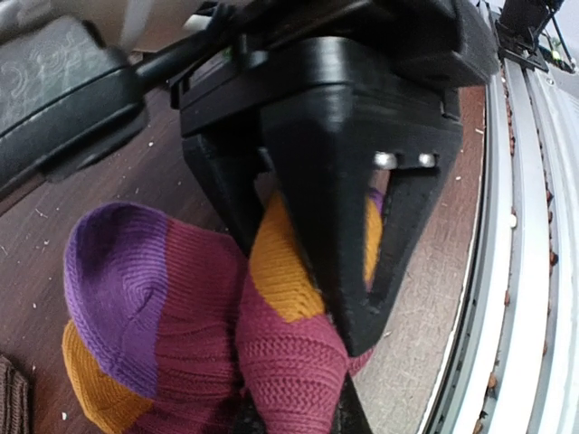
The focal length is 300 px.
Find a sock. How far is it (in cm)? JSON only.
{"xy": [292, 352], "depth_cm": 6.8}
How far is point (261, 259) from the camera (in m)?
0.08
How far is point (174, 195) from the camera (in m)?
0.15
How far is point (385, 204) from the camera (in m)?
0.09
